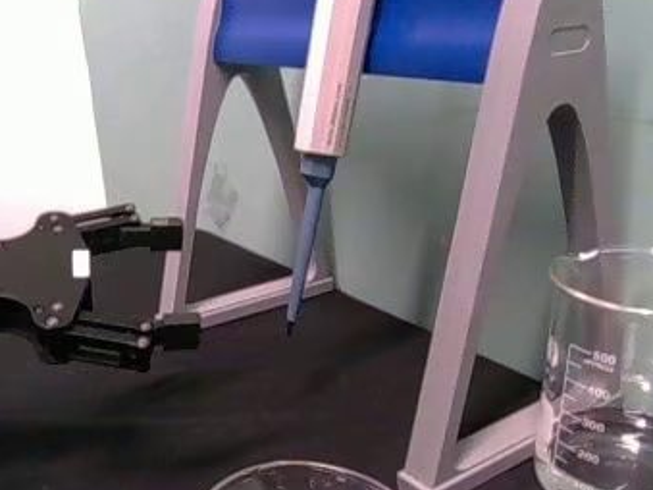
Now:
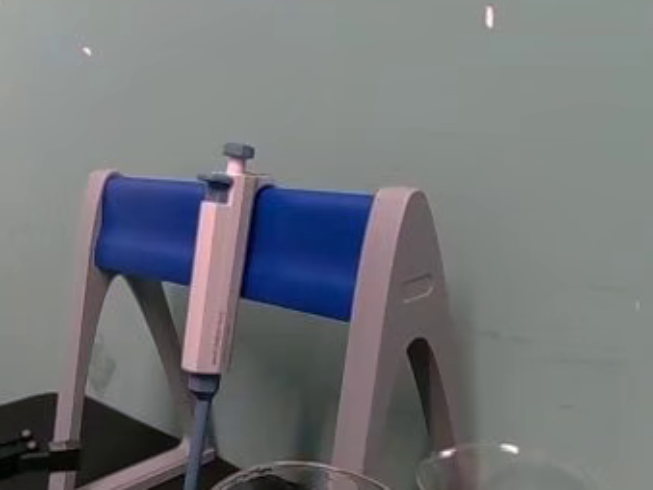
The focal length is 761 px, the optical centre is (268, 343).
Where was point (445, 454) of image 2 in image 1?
[586, 256]
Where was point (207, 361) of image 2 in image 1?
[321, 141]
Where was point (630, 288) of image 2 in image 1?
out of view
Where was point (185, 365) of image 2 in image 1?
[299, 148]
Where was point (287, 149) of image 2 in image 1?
out of view
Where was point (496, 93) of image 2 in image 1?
out of view
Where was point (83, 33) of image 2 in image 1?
out of view
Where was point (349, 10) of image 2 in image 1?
out of view
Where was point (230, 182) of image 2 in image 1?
out of view
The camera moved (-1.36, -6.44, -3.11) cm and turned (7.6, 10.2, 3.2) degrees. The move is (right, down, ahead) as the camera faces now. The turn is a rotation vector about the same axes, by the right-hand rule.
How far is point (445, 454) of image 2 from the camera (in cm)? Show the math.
In image 1: (586, 256)
Lens distortion: small
Without the rotation = (586, 256) rotated by (-7.6, -10.2, -3.2) degrees = (432, 347)
Parallax in y = 347 - 454 = -107 px
Pixels from centre = 347 - 343 = 4 px
Depth = (focal length * move down - pixels from centre * move ahead) / parallax = (761 * (-6.44) - 4 * (-3.11)) / (-107) = (-4900.84 - (-12.44)) / (-107) = -4888.4 / (-107) = 45.7 cm
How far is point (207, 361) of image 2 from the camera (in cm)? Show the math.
In image 1: (321, 141)
Lens distortion: small
Without the rotation = (321, 141) rotated by (-7.6, -10.2, -3.2) degrees = (177, 247)
Parallax in y = 247 - 361 = -114 px
Pixels from centre = 247 - 343 = -96 px
Depth = (focal length * move down - pixels from centre * move ahead) / parallax = (761 * (-6.44) - (-96) * (-3.11)) / (-114) = (-4900.84 - 298.56) / (-114) = -5199.4 / (-114) = 45.6 cm
